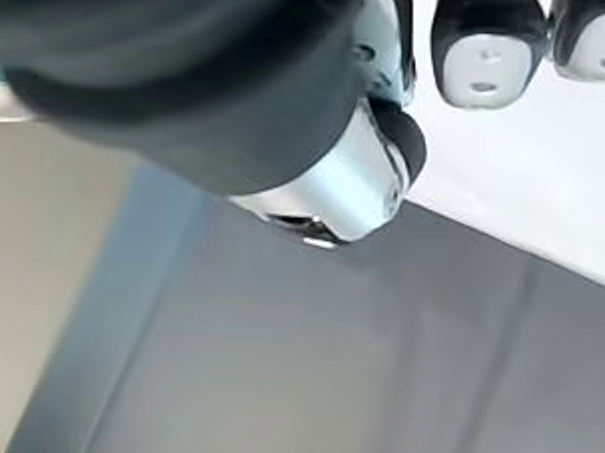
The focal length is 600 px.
lens-to-point at (406, 354) distance: 1.013 metres
less depth (the point at (192, 2) vs the point at (364, 62)): The point at (192, 2)
which nearer the point at (304, 50) or the point at (372, 448): The point at (304, 50)
the point at (192, 2) / the point at (188, 120) distance: 0.019 metres
camera depth of the point at (188, 120): 0.076 metres
